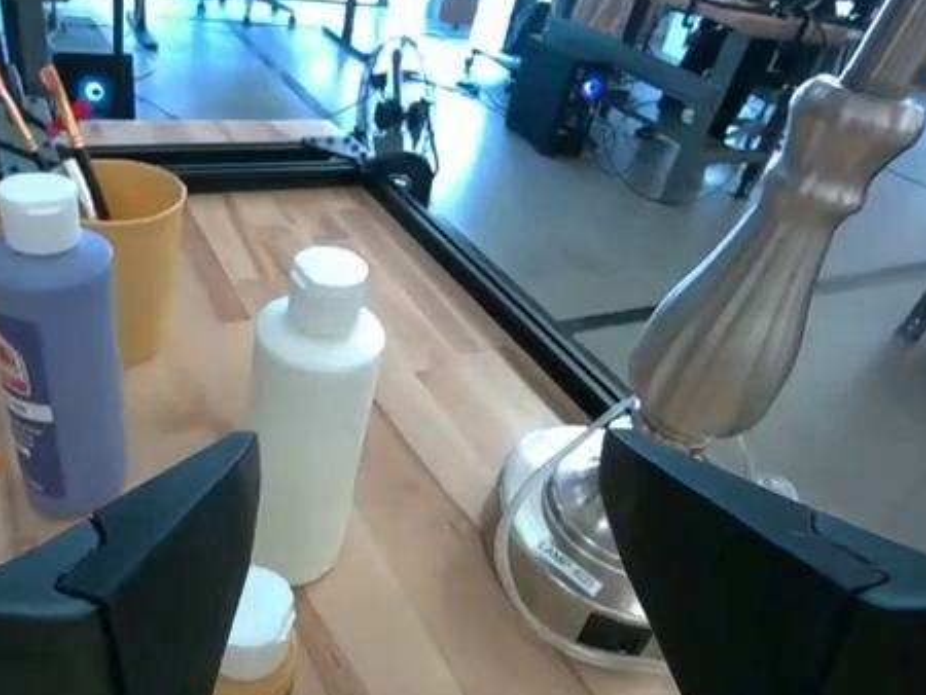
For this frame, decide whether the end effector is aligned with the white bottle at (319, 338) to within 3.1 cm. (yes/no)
no
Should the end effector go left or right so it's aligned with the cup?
left
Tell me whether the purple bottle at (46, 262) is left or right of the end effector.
left
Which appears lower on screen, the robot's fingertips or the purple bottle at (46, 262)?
the robot's fingertips
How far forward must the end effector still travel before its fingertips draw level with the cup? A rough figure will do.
32 cm
